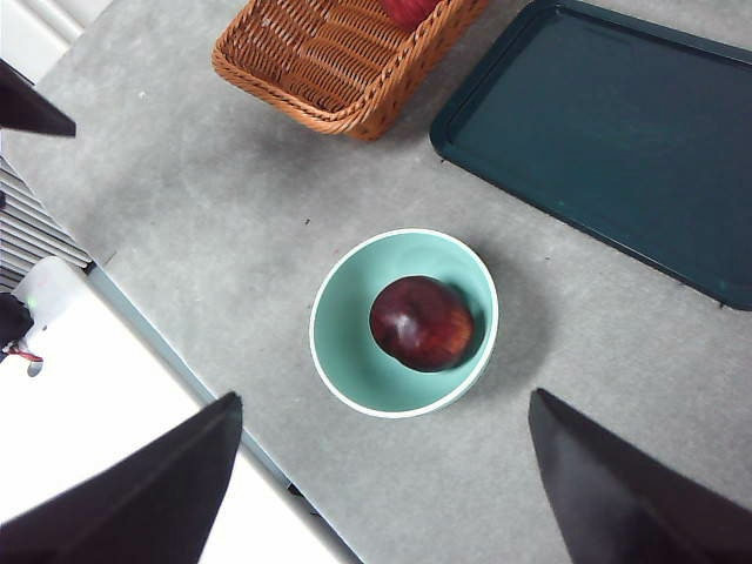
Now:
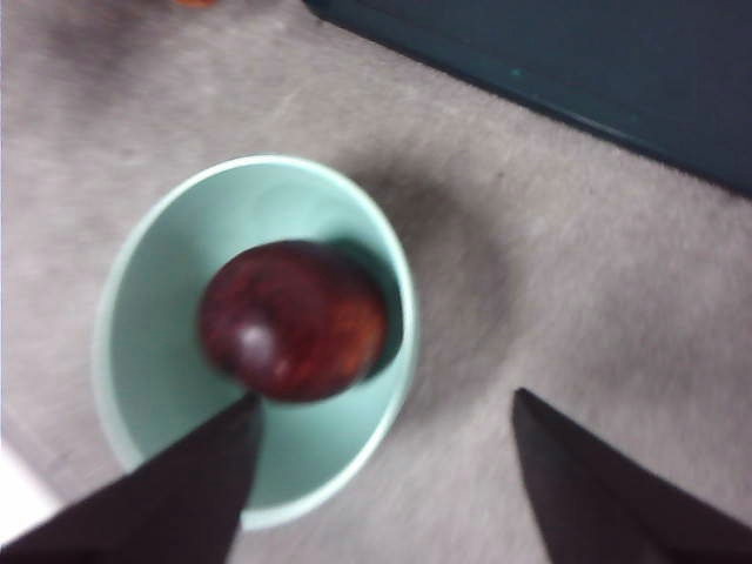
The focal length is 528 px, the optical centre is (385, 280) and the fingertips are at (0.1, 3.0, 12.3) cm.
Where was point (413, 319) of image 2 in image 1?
[493, 327]
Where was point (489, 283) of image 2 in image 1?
[536, 319]
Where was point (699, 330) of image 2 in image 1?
[658, 354]
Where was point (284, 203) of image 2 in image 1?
[418, 259]
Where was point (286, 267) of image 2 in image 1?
[424, 287]
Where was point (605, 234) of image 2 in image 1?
[607, 297]
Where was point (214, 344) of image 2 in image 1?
[382, 324]
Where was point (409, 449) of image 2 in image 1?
[477, 412]
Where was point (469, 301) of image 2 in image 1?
[523, 328]
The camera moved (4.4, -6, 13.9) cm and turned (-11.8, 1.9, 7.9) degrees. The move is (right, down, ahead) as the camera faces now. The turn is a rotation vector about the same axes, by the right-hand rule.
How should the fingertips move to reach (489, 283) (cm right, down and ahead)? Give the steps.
Same point in image 1: (536, 319)
Lens distortion: small
Corrected for the turn = (536, 319) rotated by (11.8, -1.9, -7.9) degrees = (515, 190)
Shift in y = 190 − 283 = -93 px
Pixels from centre = 190 − 280 = -90 px
Depth = (focal length × move down − pixels from centre × move ahead) / shift = (528 × (-6) − (-90) × 13.9) / (-93) = (-3168 − (-1251)) / (-93) = -1917 / (-93) = 20.6 cm
Right of the camera = (x − centre x) × depth / focal length = (489 − 385) × 20.6 / 528 = 4.1 cm
Down from the camera = (y − centre y) × depth / focal length = (283 − 280) × 20.6 / 528 = 0.1 cm
Offset = (right, down, depth) − fingertips = (4.1, 0.1, 20.6) − (0.1, 3.0, 12.3) = (4.0, -2.9, 8.3) cm
If I closed now, would that point be between the fingertips? no
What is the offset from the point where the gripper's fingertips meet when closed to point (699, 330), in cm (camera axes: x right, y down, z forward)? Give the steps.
Same point in image 1: (658, 354)
Lens distortion: small
Corrected for the turn = (658, 354) rotated by (11.8, -1.9, -7.9) degrees = (636, 208)
Shift in y = 208 − 330 = -122 px
Pixels from centre = 208 − 280 = -72 px
Depth = (focal length × move down − pixels from centre × move ahead) / shift = (528 × (-6) − (-72) × 13.9) / (-122) = (-3168 − (-1000.8)) / (-122) = -2167.2 / (-122) = 17.8 cm
Right of the camera = (x − centre x) × depth / focal length = (699 − 385) × 17.8 / 528 = 10.6 cm
Down from the camera = (y − centre y) × depth / focal length = (330 − 280) × 17.8 / 528 = 1.7 cm
Offset = (right, down, depth) − fingertips = (10.6, 1.7, 17.8) − (0.1, 3.0, 12.3) = (10.5, -1.3, 5.5) cm
If I closed now, would that point be between the fingertips? no
